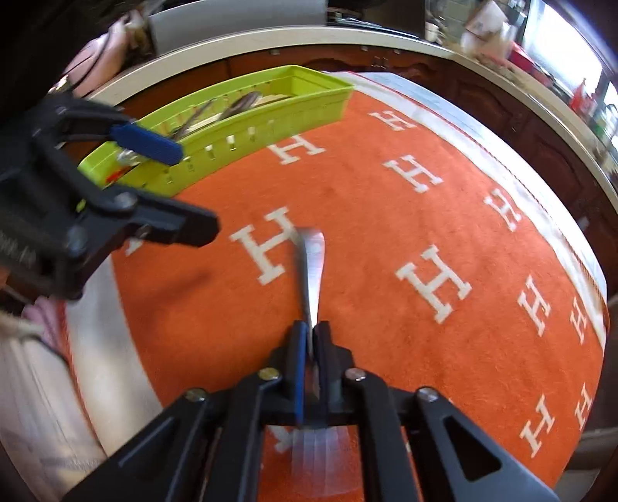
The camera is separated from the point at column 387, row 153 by 8.3 inches.
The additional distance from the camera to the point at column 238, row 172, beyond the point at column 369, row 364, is 2.6 inches.
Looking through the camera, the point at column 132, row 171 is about 5.0 inches away.
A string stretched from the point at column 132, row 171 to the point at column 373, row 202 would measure 7.4 inches.
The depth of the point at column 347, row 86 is 8.1 inches.
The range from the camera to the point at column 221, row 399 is 2.8 inches.
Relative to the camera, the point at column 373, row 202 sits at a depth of 7.0 inches.
